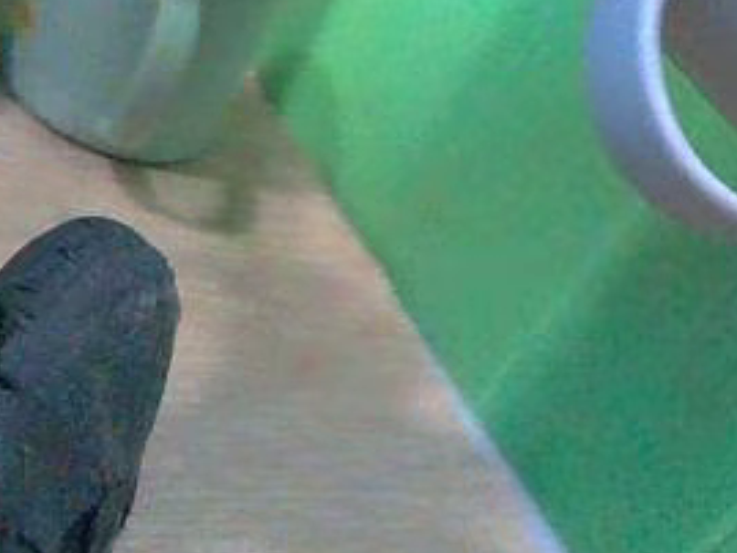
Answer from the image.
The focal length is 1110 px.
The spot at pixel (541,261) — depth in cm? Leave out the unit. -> 34.0
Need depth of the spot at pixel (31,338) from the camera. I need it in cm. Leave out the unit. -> 7.8
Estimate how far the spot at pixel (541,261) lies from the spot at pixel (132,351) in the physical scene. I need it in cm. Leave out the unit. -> 26.2
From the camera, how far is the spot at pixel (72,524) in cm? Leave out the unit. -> 7.5
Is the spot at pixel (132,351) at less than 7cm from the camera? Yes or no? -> No.
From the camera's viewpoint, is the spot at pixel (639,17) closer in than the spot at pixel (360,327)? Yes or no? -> Yes.
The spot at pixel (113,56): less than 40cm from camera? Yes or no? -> Yes.
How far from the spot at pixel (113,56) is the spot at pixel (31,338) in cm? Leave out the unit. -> 26.0
